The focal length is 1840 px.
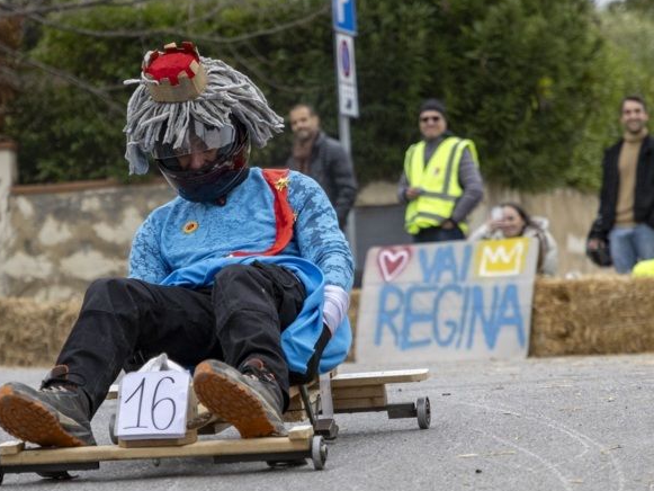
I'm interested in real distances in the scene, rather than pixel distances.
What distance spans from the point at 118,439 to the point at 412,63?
1157 cm

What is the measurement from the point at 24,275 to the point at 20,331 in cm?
339

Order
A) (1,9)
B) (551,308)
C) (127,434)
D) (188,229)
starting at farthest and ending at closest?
1. (1,9)
2. (551,308)
3. (188,229)
4. (127,434)

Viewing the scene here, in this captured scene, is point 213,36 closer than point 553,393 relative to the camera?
No

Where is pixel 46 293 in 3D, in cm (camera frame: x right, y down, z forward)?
(-275, 47, 1799)

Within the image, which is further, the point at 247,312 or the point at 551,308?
the point at 551,308

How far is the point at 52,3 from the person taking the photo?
17.6 meters

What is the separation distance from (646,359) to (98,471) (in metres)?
5.75

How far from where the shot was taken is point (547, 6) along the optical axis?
59.8 feet

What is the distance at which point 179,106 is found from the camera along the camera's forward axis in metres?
7.46

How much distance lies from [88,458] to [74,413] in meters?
0.21

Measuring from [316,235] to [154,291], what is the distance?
31.0 inches

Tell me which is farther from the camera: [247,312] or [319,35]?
[319,35]

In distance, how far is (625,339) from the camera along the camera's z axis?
521 inches

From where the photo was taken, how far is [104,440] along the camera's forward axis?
7.96 metres

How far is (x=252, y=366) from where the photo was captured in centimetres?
658

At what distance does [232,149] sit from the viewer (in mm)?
7516

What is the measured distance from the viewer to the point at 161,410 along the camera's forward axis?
6.46 m

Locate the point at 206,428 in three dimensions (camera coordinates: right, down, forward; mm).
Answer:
(-478, 726, 7279)

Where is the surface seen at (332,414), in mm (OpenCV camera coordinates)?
(23, 690, 7479)

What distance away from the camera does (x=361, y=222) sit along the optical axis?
18025 millimetres

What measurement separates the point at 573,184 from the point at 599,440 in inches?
517

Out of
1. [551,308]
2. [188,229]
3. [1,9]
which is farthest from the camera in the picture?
[1,9]
